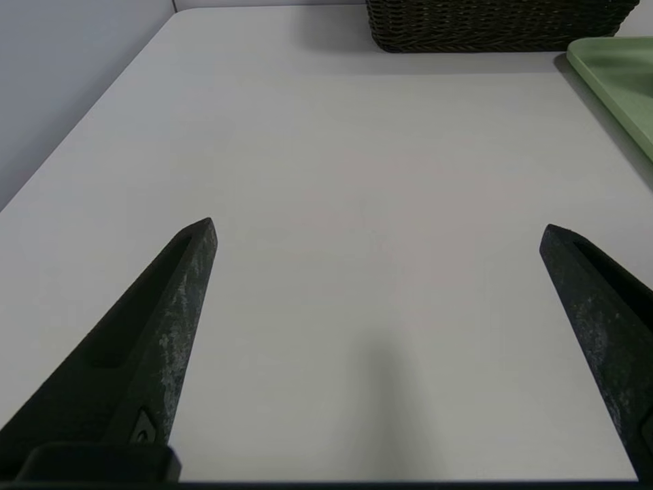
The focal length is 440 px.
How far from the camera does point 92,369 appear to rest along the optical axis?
0.074 meters

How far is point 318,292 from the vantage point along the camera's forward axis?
8.83 inches

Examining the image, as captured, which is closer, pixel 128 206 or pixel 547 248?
pixel 547 248

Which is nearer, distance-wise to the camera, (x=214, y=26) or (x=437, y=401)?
(x=437, y=401)

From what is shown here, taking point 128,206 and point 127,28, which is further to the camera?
point 127,28

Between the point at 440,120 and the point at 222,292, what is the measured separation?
0.717ft

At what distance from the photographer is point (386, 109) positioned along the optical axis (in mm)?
355

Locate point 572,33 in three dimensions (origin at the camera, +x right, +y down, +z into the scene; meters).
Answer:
(0.236, -0.202, 0.409)

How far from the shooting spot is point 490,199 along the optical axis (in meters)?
0.268

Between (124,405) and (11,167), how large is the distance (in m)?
0.327

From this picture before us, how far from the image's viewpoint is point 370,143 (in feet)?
1.054

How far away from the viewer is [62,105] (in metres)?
0.372

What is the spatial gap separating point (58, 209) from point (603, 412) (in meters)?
0.319

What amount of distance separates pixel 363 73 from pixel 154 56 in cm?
22.3

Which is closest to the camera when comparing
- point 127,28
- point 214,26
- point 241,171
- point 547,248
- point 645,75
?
point 547,248

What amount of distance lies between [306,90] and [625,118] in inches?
9.91

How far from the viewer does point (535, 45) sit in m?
0.419

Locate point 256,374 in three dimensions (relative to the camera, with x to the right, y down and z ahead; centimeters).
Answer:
(-3.1, 5.7, 19.4)

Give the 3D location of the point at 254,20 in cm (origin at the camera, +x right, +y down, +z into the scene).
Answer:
(-8.5, -26.8, 52.7)

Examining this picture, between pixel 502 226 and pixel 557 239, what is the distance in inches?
5.75

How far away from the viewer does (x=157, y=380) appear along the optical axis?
8.2 cm

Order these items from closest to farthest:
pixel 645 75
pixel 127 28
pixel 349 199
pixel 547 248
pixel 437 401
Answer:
pixel 547 248 → pixel 437 401 → pixel 349 199 → pixel 645 75 → pixel 127 28

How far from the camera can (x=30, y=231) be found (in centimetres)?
27.3
